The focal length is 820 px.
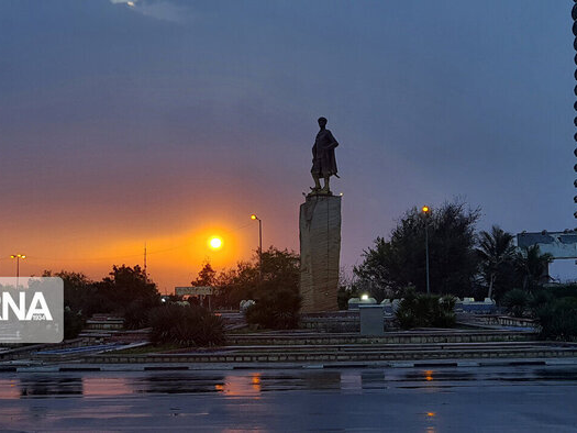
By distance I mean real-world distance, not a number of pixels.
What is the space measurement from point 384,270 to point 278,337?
48.7 m

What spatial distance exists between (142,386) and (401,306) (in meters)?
20.1

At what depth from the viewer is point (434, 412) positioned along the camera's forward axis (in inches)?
483

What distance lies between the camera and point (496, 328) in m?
34.0

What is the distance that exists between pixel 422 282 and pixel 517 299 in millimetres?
27975

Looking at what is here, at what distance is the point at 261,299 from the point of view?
34.9 m

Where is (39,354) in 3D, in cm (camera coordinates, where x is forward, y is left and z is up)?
(2542, 769, -425)

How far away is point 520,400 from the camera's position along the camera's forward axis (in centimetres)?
1357

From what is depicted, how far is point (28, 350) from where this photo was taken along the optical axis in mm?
27330

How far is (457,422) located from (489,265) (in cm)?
6515

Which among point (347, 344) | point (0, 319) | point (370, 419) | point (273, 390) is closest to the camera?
point (370, 419)

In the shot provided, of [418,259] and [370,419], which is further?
[418,259]

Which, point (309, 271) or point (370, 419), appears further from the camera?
point (309, 271)

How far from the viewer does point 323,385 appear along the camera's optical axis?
16.4m

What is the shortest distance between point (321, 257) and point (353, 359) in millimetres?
14216

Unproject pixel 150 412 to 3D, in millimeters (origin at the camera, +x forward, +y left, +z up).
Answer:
(12598, 2116, -2999)

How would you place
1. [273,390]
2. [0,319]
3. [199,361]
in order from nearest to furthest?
[273,390]
[199,361]
[0,319]

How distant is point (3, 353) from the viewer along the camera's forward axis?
25.3 metres

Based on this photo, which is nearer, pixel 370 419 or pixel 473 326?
pixel 370 419

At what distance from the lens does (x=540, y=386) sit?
15.8 m

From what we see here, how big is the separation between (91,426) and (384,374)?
29.7 ft

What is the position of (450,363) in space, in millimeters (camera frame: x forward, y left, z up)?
(21241, -4168, -3785)

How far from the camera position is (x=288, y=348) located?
25.8m
